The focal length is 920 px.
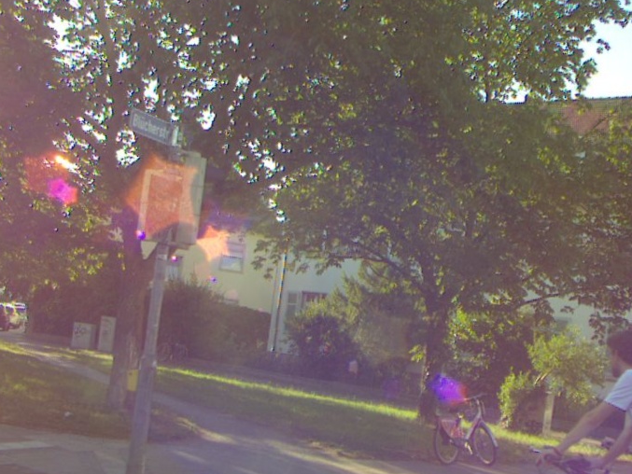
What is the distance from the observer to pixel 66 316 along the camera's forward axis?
4224cm

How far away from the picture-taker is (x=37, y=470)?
885cm

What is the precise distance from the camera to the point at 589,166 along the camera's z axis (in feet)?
55.6

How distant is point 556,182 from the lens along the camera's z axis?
57.1ft

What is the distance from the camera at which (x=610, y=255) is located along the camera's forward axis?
59.3 feet

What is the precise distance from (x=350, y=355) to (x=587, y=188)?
15297 mm

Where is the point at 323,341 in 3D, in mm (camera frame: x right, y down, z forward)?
(268, 3698, 33160)

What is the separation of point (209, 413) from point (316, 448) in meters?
4.43

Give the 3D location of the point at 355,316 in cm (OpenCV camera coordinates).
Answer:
(142, 285, 3379)

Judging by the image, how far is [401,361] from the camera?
33974 mm

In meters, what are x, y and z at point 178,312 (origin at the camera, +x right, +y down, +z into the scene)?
(-5.59, 2.99, 37.20)

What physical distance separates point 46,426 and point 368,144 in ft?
17.2

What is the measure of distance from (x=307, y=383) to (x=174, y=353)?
722 centimetres

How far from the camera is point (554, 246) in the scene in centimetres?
1698

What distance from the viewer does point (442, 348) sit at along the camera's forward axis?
22.0 metres

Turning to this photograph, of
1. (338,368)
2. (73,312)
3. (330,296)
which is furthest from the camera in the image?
(73,312)

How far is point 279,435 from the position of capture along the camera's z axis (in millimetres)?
14190

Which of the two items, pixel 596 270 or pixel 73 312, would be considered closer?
pixel 596 270

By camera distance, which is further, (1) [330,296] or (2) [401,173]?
(1) [330,296]

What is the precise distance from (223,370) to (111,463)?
2588 cm

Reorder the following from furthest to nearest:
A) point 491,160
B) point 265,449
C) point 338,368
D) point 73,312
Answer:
point 73,312 > point 338,368 > point 491,160 > point 265,449

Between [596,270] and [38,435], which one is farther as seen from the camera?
[596,270]

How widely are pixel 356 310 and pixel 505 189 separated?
795 inches
